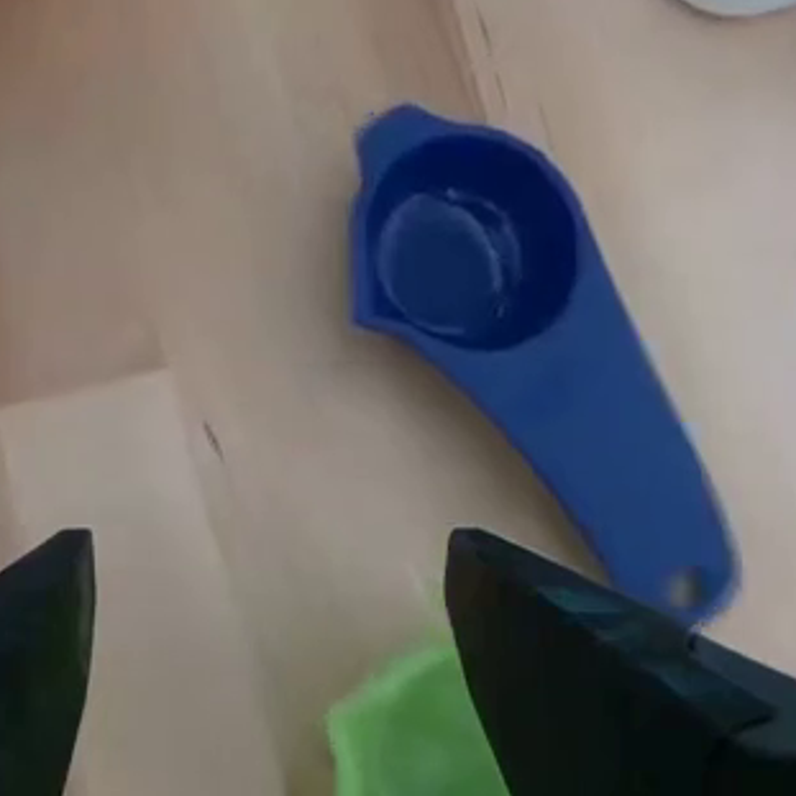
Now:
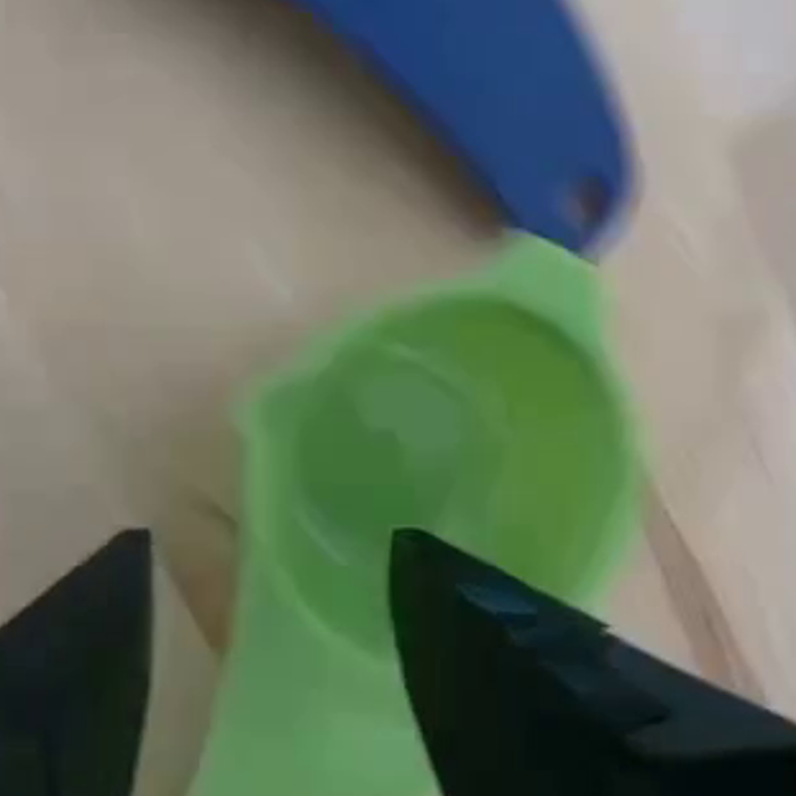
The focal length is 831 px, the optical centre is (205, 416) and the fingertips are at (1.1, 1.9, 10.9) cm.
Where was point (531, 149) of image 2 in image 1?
[645, 539]
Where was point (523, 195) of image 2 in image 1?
[634, 572]
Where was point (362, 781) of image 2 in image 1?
out of view
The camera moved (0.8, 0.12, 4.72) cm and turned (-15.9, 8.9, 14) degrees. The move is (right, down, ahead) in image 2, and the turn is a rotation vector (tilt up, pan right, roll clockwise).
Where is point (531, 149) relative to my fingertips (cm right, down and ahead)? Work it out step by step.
Match in image 1: (645, 539)
Lens distortion: small
Corrected for the turn = (645, 539) rotated by (15.9, -8.9, -14) degrees = (485, 219)
Disparity in y = 219 - 149 = 70 px
Pixels from centre = 219 - 416 = -197 px
Depth = (focal length * move down - pixels from centre * move ahead) / disparity = (831 * 0.12 - (-197) * 4.72) / 70 = (99.72 - (-929.84)) / 70 = 1029.56 / 70 = 14.7 cm
Right of the camera = (x - centre x) * depth / focal length = (531 - 205) * 14.7 / 831 = 5.8 cm
Down from the camera = (y - centre y) * depth / focal length = (149 - 416) * 14.7 / 831 = -4.7 cm
Offset = (right, down, depth) - fingertips = (5.8, -4.7, 14.7) - (1.1, 1.9, 10.9) = (4.7, -6.6, 3.8) cm
Is that point where the fingertips would close? no
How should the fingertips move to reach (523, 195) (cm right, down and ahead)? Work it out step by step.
Match in image 1: (634, 572)
Lens distortion: small
Corrected for the turn = (634, 572) rotated by (15.9, -8.9, -14) degrees = (479, 252)
Disparity in y = 252 - 195 = 57 px
Pixels from centre = 252 - 416 = -164 px
Depth = (focal length * move down - pixels from centre * move ahead) / disparity = (831 * 0.12 - (-164) * 4.72) / 57 = (99.72 - (-774.08)) / 57 = 873.8 / 57 = 15.3 cm
Right of the camera = (x - centre x) * depth / focal length = (523 - 205) * 15.3 / 831 = 5.9 cm
Down from the camera = (y - centre y) * depth / focal length = (195 - 416) * 15.3 / 831 = -4.1 cm
Offset = (right, down, depth) - fingertips = (5.9, -4.1, 15.3) - (1.1, 1.9, 10.9) = (4.8, -6.0, 4.4) cm
Is that point where the fingertips would close? no
